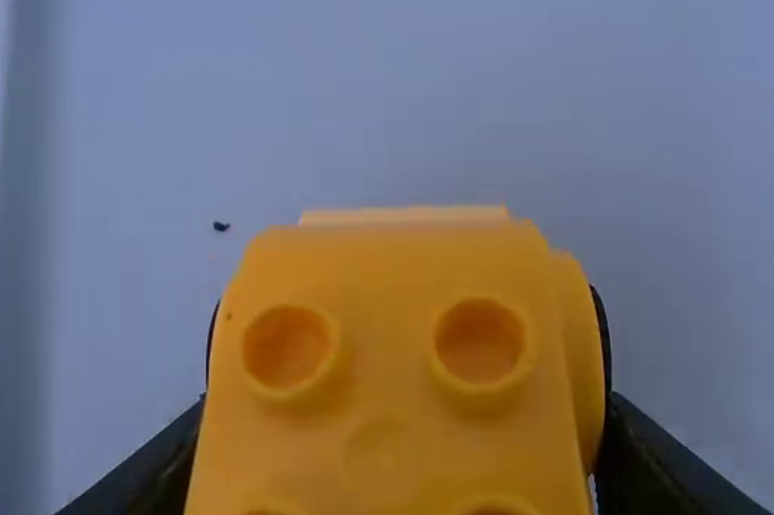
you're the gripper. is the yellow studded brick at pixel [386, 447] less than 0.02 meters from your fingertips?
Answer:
no
